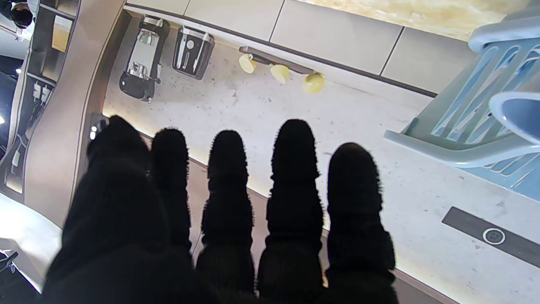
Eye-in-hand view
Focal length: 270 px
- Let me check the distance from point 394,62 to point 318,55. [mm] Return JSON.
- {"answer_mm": 144}
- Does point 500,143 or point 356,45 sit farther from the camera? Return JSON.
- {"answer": "point 356,45"}
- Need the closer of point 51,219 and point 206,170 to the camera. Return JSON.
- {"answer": "point 206,170"}
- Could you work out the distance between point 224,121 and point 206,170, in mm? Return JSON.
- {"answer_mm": 137}
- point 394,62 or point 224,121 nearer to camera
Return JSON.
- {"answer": "point 394,62"}
